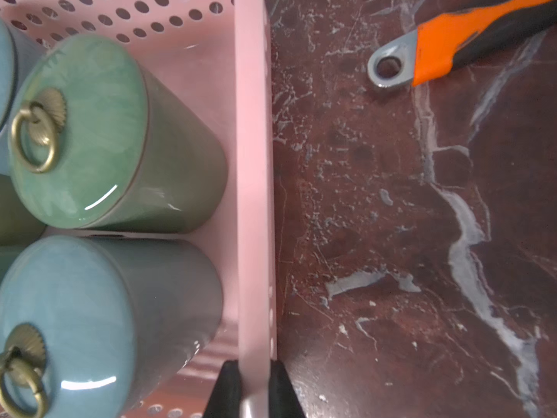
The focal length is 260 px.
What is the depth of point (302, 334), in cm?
16.1
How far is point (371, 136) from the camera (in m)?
0.155
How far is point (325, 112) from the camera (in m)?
0.164
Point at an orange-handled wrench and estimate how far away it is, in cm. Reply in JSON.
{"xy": [459, 36], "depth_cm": 13.1}
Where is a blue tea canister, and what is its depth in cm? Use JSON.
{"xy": [107, 311], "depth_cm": 9.8}
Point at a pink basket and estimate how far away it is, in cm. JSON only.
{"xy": [200, 41], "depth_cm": 18.8}
